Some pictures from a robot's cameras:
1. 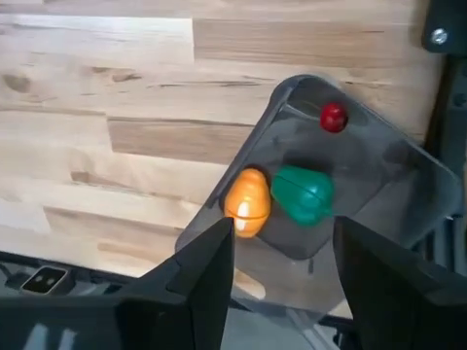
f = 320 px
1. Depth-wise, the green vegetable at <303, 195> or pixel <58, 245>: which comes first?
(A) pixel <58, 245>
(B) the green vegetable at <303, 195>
B
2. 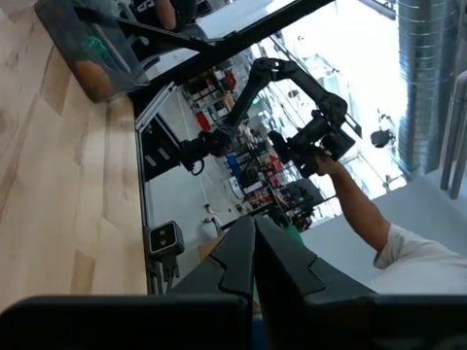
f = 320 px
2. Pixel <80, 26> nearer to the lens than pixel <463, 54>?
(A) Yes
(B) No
A
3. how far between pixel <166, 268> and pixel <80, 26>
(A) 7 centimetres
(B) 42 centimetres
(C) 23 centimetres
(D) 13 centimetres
B
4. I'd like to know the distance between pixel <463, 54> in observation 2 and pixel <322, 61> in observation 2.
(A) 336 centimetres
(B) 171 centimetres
B
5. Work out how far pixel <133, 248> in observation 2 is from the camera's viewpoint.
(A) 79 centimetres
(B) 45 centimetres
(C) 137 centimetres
B
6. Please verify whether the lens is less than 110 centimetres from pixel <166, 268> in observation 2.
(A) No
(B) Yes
B
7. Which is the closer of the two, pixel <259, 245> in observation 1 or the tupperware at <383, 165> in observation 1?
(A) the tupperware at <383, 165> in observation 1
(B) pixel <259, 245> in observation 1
A
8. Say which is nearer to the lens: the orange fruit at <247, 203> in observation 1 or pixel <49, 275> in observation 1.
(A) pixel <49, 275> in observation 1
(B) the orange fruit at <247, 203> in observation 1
B
